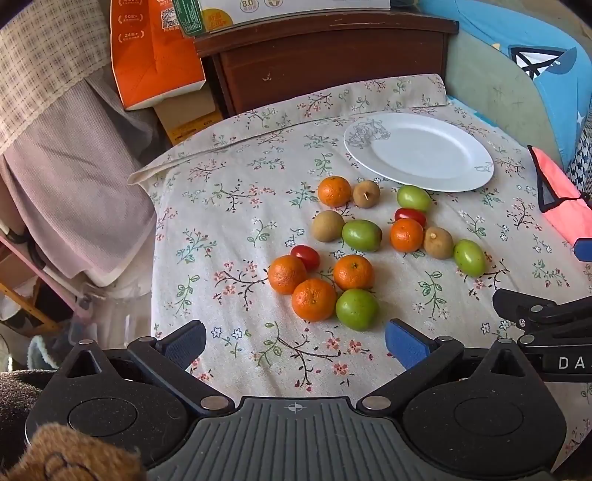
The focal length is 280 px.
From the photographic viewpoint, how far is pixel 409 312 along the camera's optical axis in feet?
0.659

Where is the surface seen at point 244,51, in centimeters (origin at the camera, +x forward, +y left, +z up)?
(33.2, 8.0, 31.3)

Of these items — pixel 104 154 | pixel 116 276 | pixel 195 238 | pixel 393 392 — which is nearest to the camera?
pixel 393 392

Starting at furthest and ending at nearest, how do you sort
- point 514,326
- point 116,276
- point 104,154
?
1. point 116,276
2. point 104,154
3. point 514,326

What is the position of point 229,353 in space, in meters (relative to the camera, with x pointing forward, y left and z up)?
(0.204, 0.053, -0.077)

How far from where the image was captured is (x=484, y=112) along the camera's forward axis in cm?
39.1

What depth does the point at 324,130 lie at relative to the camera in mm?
385

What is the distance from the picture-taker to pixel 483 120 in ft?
1.261

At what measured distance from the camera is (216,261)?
0.854 ft

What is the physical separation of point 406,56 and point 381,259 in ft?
1.413

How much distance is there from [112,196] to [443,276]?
1.891 feet

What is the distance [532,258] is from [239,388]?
299mm

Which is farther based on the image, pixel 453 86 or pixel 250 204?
pixel 453 86

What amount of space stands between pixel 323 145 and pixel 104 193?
0.434m

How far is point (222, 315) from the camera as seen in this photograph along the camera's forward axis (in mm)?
223

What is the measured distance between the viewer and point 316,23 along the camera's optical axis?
308mm

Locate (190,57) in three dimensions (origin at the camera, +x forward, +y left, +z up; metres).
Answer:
(0.378, 0.193, 0.361)

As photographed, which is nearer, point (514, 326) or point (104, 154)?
point (514, 326)

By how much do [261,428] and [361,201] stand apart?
0.791 ft

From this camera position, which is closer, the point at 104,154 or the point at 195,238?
the point at 195,238

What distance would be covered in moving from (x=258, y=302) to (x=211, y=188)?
17.8cm

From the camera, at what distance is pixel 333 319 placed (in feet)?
0.686

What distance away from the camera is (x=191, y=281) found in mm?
252
